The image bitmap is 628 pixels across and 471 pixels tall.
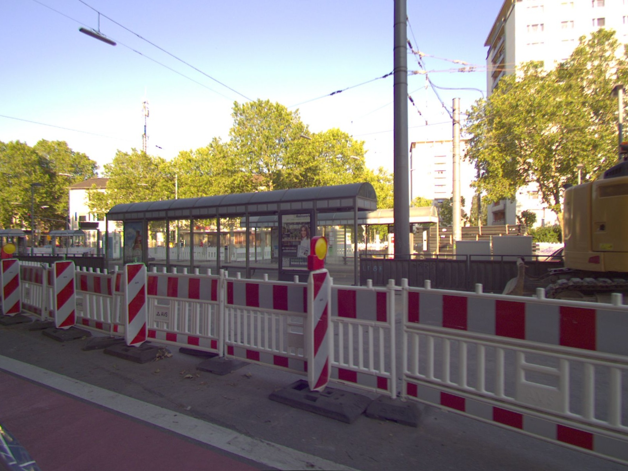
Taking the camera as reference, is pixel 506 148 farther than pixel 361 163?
No

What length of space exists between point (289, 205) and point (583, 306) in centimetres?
800

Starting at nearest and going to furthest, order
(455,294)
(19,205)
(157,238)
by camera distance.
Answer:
(455,294), (157,238), (19,205)

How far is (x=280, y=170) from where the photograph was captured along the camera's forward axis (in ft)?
137

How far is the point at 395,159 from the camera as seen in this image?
1071 cm

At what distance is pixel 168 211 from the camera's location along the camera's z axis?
1473 centimetres

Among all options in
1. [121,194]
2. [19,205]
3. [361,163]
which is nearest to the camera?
[361,163]

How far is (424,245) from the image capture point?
1059 inches

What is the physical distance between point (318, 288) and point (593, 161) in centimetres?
2957

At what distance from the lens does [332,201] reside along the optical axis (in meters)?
11.3

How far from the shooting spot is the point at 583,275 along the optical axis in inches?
236

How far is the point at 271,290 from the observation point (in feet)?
35.3

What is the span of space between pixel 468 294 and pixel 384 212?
440 inches

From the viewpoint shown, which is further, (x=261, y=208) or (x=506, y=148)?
(x=506, y=148)

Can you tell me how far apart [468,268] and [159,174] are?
202ft

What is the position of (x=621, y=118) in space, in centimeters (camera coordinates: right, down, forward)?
(643, -237, 830)

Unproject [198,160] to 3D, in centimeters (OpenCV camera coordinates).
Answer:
(-1855, -1173, 6261)

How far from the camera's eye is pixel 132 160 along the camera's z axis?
62.6m

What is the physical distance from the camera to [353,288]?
34.8 feet

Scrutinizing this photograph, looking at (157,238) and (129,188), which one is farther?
(129,188)

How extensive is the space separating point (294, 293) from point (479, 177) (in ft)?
98.4

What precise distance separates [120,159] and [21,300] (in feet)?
204

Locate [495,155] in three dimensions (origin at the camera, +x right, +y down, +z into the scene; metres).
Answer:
(14.79, -6.29, 32.10)
